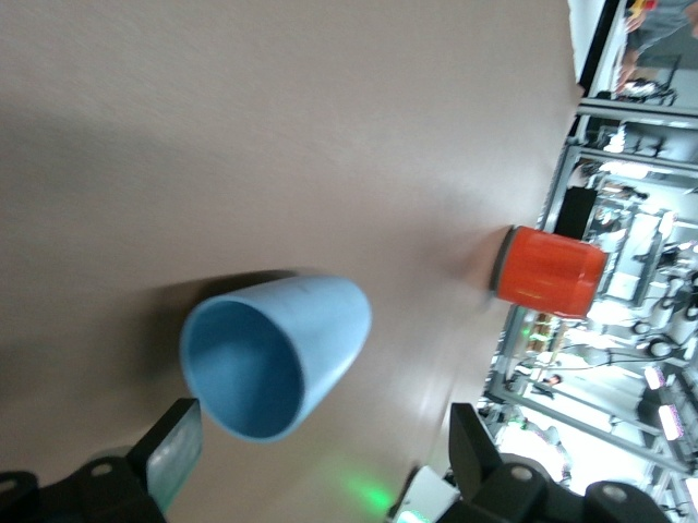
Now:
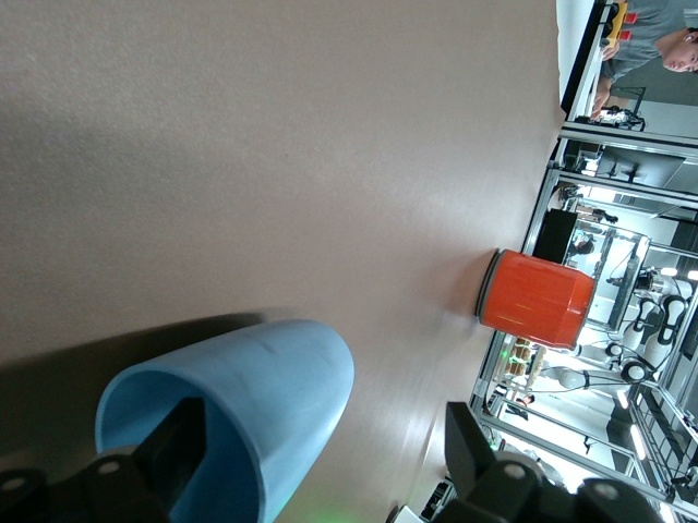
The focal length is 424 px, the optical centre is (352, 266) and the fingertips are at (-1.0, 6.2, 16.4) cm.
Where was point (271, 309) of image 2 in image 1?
[303, 268]
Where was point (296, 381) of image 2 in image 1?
[326, 313]
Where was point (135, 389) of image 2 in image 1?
[215, 314]
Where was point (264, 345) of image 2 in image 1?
[302, 288]
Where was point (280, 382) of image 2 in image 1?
[314, 315]
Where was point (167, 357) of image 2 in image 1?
[233, 293]
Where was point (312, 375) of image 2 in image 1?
[338, 310]
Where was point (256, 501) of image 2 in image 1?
[298, 392]
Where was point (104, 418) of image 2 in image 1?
[189, 339]
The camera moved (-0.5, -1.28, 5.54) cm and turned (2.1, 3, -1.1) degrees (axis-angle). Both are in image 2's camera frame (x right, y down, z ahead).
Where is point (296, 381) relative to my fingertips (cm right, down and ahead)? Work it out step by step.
Same point in image 1: (326, 313)
Lens distortion: small
With the camera's turn undone = (326, 313) rotated by (-2.1, -3, 1.1) degrees = (302, 328)
Parallax in y = 328 - 381 = -53 px
Pixels from centre = 328 - 266 = 62 px
Depth = (focal length × move down - pixels from centre × move ahead) / parallax = (424 × (-1.28) - 62 × 5.54) / (-53) = (-542.72 - 343.48) / (-53) = -886.2 / (-53) = 16.7 cm
Right of the camera = (x - centre x) × depth / focal length = (296 - 352) × 16.7 / 424 = -2.2 cm
Down from the camera = (y - centre y) × depth / focal length = (381 - 266) × 16.7 / 424 = 4.5 cm
From the fingertips = (right, down, depth) - fingertips = (-2.2, 4.5, 16.7) - (-1.0, 6.2, 16.4) = (-1.2, -1.7, 0.3) cm
Between the fingers? maybe
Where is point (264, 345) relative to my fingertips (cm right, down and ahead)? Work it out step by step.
Same point in image 1: (302, 288)
Lens distortion: small
With the camera's turn undone = (302, 288) rotated by (-2.1, -3, 1.1) degrees = (279, 303)
Parallax in y = 303 - 345 = -42 px
Pixels from centre = 303 - 266 = 37 px
Depth = (focal length × move down - pixels from centre × move ahead) / parallax = (424 × (-1.28) - 37 × 5.54) / (-42) = (-542.72 - 204.98) / (-42) = -747.7 / (-42) = 17.8 cm
Right of the camera = (x - centre x) × depth / focal length = (264 - 352) × 17.8 / 424 = -3.7 cm
Down from the camera = (y - centre y) × depth / focal length = (345 - 266) × 17.8 / 424 = 3.3 cm
From the fingertips = (right, down, depth) - fingertips = (-3.7, 3.3, 17.8) - (-1.0, 6.2, 16.4) = (-2.7, -2.9, 1.4) cm
Between the fingers? no
